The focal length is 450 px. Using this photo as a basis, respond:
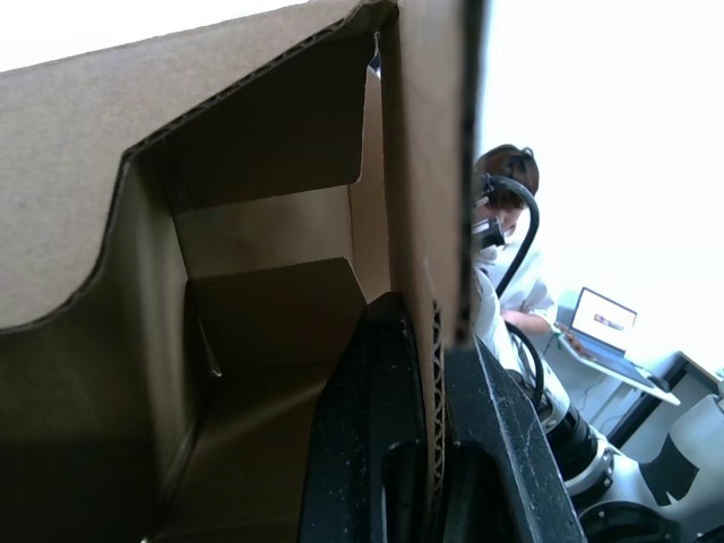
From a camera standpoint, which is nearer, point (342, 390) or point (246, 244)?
point (342, 390)

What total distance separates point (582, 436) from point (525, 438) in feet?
1.063

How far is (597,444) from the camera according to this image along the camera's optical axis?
341mm

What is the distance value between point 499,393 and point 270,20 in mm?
62

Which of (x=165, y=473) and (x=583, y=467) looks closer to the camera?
(x=165, y=473)

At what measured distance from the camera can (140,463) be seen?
0.347 feet

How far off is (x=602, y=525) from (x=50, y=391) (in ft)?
1.196

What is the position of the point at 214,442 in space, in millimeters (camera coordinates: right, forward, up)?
(-44, 133, -52)

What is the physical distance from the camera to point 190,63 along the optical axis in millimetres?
54

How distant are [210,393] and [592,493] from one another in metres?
0.307

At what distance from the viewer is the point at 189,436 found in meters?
0.133

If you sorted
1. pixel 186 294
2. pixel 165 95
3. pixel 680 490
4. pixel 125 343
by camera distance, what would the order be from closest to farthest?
pixel 165 95
pixel 125 343
pixel 186 294
pixel 680 490

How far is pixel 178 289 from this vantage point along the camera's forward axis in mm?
147

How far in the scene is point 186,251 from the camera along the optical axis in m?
0.157

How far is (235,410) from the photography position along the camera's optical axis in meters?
0.148

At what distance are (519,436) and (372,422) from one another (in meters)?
0.021

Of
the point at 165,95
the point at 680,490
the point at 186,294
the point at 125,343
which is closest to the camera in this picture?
the point at 165,95

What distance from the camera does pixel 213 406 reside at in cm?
15.1

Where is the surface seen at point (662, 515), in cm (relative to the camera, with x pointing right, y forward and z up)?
(20.5, 30.2, -16.8)

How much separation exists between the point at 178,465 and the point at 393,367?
0.284 ft

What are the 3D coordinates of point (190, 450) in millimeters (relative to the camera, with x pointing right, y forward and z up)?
(-50, 130, -53)

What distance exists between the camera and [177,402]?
128 millimetres
